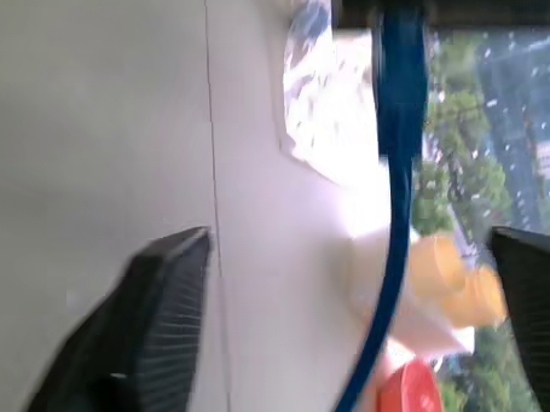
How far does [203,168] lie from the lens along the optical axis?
0.937 ft

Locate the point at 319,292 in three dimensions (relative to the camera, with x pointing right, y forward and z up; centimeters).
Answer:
(3.6, 37.9, -6.9)

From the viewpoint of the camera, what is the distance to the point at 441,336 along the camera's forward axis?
1.486 ft

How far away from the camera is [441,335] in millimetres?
452

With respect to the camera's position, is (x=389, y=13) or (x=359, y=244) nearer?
(x=389, y=13)

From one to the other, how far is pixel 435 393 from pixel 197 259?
44.4 centimetres

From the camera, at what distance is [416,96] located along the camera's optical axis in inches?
4.37

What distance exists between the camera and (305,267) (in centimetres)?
37.0

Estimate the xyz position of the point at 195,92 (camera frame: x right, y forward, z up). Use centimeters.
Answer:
(-5.0, 30.0, 7.1)

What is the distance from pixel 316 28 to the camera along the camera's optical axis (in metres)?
0.458

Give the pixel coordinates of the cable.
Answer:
(395, 231)

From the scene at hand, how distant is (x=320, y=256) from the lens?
39.8 cm

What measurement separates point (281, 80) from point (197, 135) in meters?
0.144

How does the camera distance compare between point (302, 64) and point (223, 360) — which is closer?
point (223, 360)

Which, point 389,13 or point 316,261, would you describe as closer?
point 389,13

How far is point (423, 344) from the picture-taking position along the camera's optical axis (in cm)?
46.3

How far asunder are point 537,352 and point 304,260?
11.52 inches

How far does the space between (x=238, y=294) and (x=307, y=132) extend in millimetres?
198
